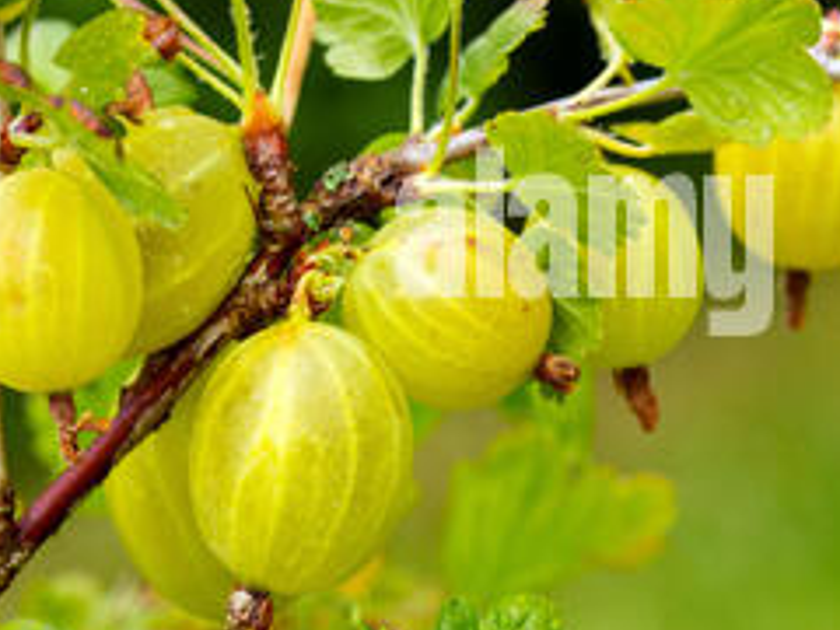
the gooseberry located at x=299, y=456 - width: 1.8 cm
